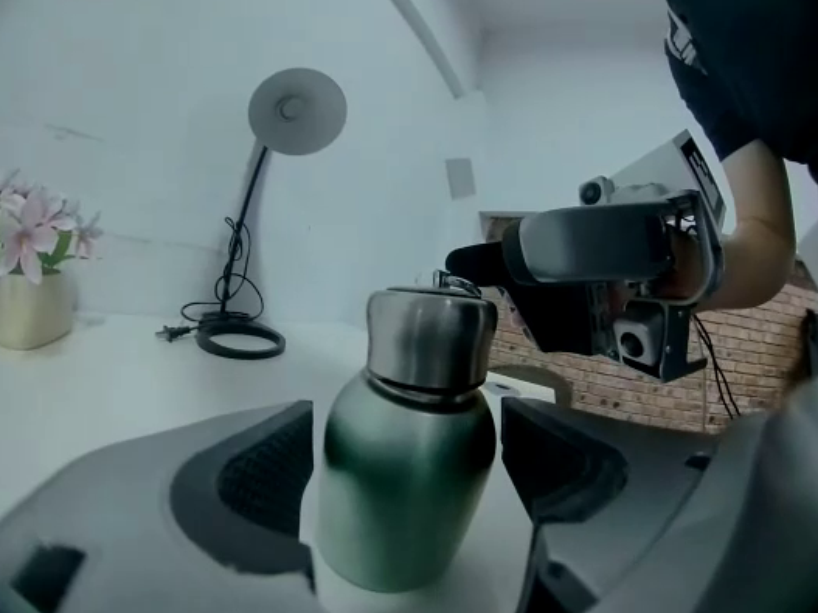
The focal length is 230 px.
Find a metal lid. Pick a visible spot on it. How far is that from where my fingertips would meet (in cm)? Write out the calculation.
Where the fingertips would meet: pixel (427, 397), depth ≈ 11.0 cm
Metal lid: pixel (430, 335), depth ≈ 8.2 cm
Ahead = object depth - fingertip depth = 8.2 - 11.0 = -2.8 cm
Right of the fingertips ≈ -0.1 cm
Down from the fingertips ≈ -3.7 cm
Distance = sqrt(ahead^2 + right^2 + down^2) = sqrt((-2.8)^2 + (-0.1)^2 + (-3.7)^2) = 4.6 cm
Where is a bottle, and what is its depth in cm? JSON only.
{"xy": [409, 429], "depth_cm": 7.8}
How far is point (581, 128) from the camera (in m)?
0.977
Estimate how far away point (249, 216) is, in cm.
45.0
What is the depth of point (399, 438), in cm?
7.7
